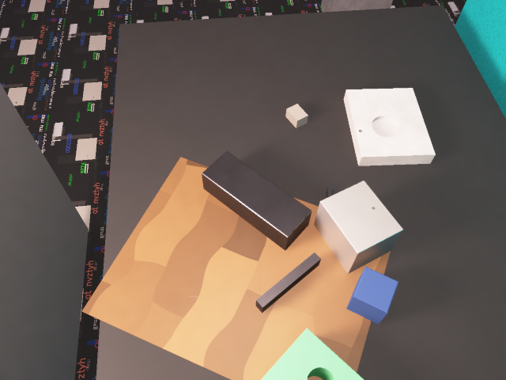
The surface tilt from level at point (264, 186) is 0 deg.
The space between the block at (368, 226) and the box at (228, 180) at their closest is 0.8 cm.
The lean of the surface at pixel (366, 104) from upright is 90 deg.
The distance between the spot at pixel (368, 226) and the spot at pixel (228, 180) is 20.4 cm.
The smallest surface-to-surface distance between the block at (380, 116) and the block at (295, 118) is 7.1 cm.
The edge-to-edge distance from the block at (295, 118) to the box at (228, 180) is 13.6 cm.
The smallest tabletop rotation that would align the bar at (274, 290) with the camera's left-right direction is 40 deg.
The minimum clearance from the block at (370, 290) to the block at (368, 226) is 1.4 cm.
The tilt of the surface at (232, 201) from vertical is 1 deg.
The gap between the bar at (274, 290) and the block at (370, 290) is 5.6 cm.
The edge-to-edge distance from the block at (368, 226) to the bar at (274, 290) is 2.8 cm.
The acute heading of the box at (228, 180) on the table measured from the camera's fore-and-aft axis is 51 deg.
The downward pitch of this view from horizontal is 57 deg.
